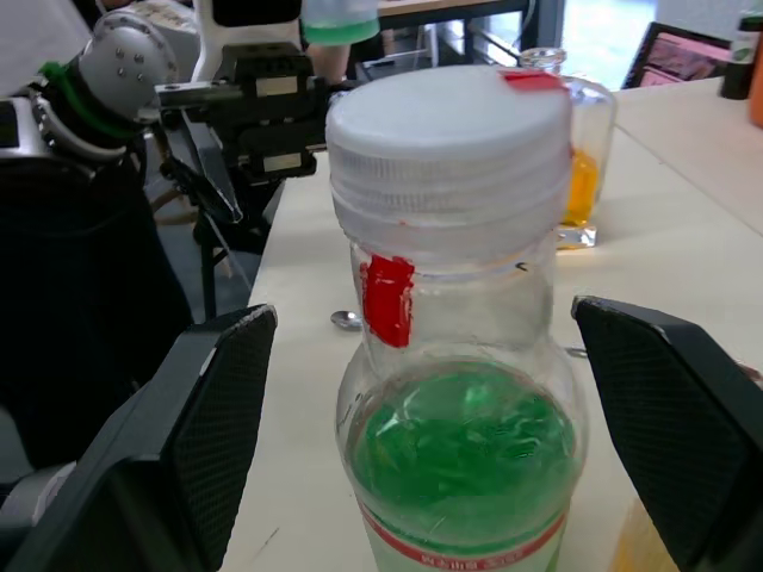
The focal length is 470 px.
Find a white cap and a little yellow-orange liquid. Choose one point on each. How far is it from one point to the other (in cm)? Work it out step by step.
White cap: at (448, 157), depth ≈ 6.0 cm
Little yellow-orange liquid: at (584, 184), depth ≈ 32.7 cm
Offset across the image ≈ 14.5 cm
Depth offset = 32.7 − 6.0 = 26.7 cm
Total distance = √(offset across the image² + depth offset²) = √(14.5² + 26.7²) = 30.4 cm
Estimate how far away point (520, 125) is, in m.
0.062
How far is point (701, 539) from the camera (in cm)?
6.5
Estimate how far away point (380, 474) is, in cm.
10.7
